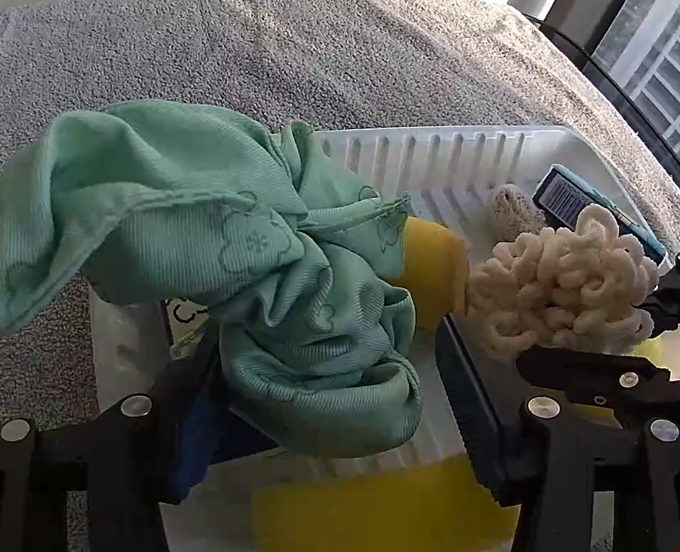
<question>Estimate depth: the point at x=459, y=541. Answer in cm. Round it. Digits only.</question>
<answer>8</answer>
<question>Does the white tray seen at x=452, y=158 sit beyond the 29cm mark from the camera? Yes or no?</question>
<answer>No</answer>
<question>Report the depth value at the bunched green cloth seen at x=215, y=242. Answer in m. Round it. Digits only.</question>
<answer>0.07</answer>
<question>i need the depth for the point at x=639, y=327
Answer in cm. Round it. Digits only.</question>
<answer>14</answer>
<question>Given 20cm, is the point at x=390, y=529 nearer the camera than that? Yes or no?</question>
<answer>Yes</answer>
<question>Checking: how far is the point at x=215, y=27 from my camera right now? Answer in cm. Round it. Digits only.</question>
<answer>25</answer>
